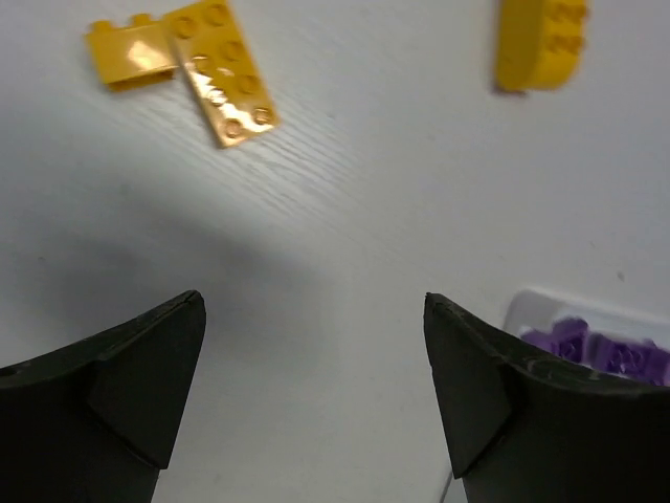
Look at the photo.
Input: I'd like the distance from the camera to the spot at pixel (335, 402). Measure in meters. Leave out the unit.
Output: 0.288
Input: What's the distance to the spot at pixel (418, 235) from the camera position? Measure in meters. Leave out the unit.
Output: 0.280
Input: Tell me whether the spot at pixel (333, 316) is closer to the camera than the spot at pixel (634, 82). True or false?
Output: True
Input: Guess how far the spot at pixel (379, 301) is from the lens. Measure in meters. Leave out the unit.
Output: 0.281
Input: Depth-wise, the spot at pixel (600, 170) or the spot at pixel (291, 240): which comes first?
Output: spot at pixel (291, 240)
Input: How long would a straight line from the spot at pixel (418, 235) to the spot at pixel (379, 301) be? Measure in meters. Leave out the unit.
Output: 0.052
